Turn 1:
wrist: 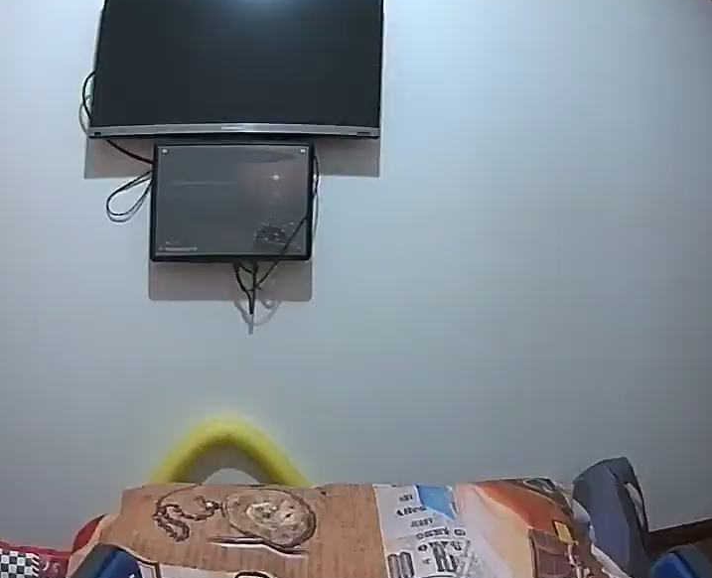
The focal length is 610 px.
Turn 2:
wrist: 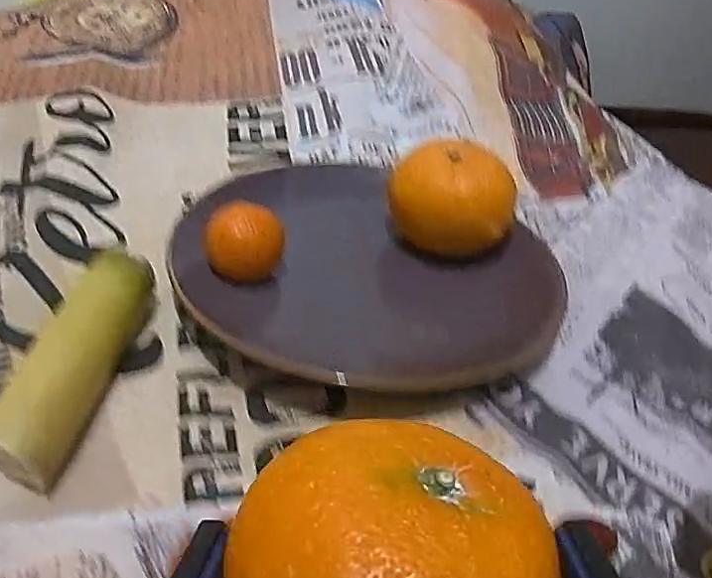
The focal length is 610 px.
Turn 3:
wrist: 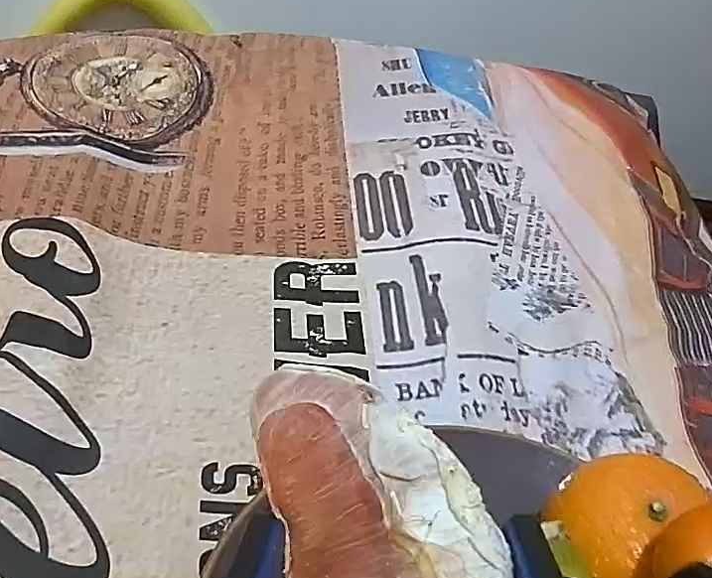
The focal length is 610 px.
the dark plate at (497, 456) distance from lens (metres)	0.22
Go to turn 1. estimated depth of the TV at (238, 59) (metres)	1.43
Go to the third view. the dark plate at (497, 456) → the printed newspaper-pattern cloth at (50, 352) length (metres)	0.18
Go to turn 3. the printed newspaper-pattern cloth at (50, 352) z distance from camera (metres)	0.23
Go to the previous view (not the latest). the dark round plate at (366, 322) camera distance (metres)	0.28
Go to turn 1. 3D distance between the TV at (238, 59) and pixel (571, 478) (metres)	1.52
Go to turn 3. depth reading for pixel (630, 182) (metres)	0.38
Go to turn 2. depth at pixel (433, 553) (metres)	0.08
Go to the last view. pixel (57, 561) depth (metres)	0.17
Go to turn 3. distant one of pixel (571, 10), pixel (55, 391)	pixel (571, 10)
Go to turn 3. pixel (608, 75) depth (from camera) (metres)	1.34
